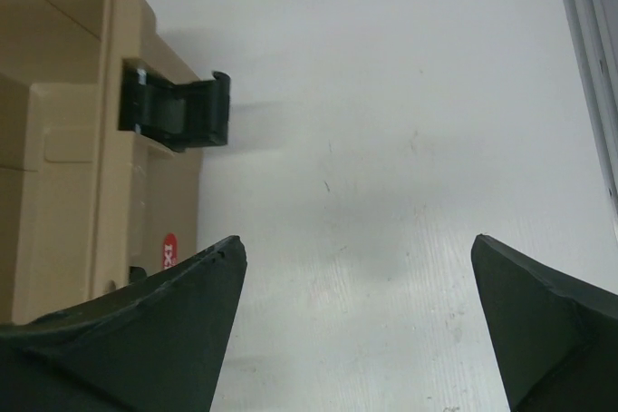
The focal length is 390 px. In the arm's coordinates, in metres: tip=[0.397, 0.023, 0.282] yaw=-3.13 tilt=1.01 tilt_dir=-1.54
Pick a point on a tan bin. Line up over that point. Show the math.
Tan bin: at (51, 173)
Going straight down, the gripper lands at: (370, 246)
Gap right in the image ≈ -0.346 m
Gap up in the image ≈ 0.079 m
Image right, in the arm's axes = (cos(yaw), sin(yaw)) = (cos(-3.13), sin(-3.13)) = (-1.000, -0.012)
Image up, in the arm's axes = (-sin(yaw), cos(yaw)) = (0.012, -1.000)
Move = gap right × image right + gap up × image up = -0.346 × (-1.000, -0.012) + 0.079 × (0.012, -1.000) = (0.347, -0.075) m
Goal = tip + move = (0.397, 0.023) + (0.347, -0.075) = (0.744, -0.052) m
Distance to move = √(0.347² + (-0.075)²) = 0.355 m
Already lined up (within 0.02 m)? 0.355 ≥ 0.02, so no
